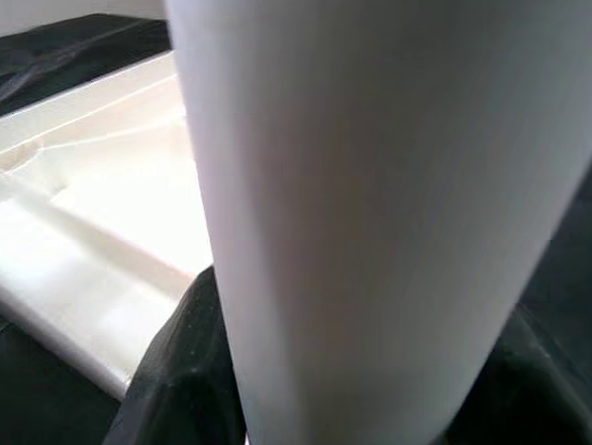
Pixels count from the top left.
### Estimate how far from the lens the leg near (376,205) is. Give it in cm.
5.0

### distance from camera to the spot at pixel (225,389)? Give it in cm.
6.1

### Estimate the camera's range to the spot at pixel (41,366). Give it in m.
0.182

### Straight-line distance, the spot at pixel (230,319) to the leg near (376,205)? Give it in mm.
28

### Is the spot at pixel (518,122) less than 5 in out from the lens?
Yes.

